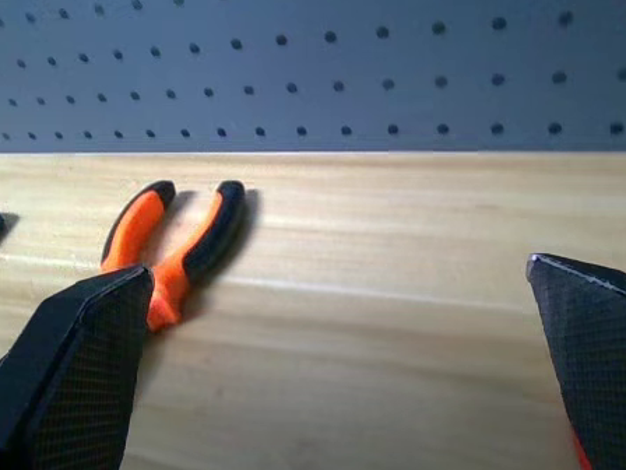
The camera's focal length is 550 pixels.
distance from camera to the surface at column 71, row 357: 7 cm
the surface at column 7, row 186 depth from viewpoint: 35 cm
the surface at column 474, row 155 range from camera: 27 cm
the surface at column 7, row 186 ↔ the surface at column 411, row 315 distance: 28 cm
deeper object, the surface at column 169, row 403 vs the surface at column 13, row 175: the surface at column 13, row 175
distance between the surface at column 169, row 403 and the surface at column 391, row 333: 8 cm
